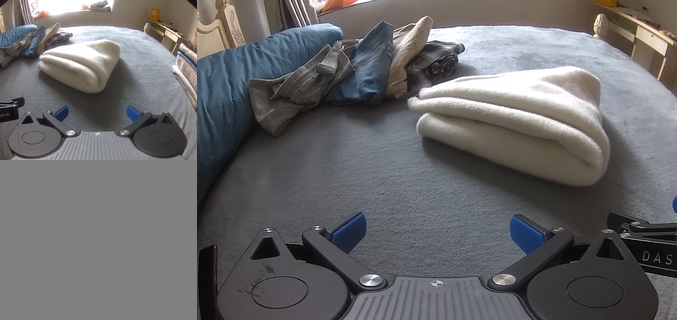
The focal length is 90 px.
[request] The bed at (135, 51): more than 20 cm from the lens or not?
[reply] Yep.
[request] The cream garment at (80, 69) or the surface at (131, 111): which one is nearer the camera?
[reply] surface at (131, 111)
[request] Checking: how far is the surface at (142, 69) from my camera right now, in cm? Digits only.
[reply] 39
[request] Work out how far the surface at (132, 59) is from the camera's viewpoint. (in cm) Digits only.
[reply] 43
[request] For my depth test, please say which of the surface at (62, 12) and the surface at (103, 90) is the farther object.
[reply] surface at (62, 12)
[request] Say whether the surface at (73, 26) sits closer to the lens than the surface at (68, 52) does.
[reply] Nope.
